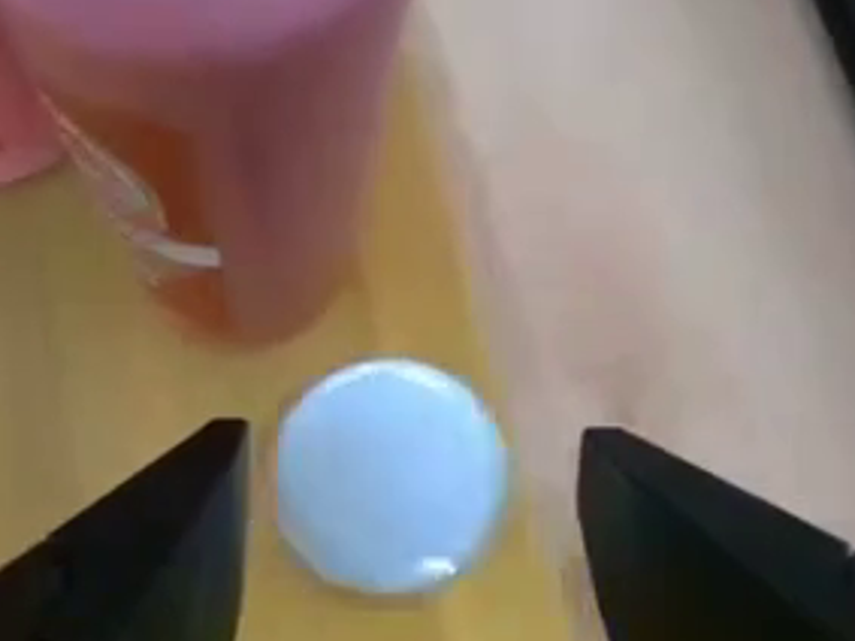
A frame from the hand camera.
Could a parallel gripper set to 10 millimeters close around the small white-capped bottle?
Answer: no
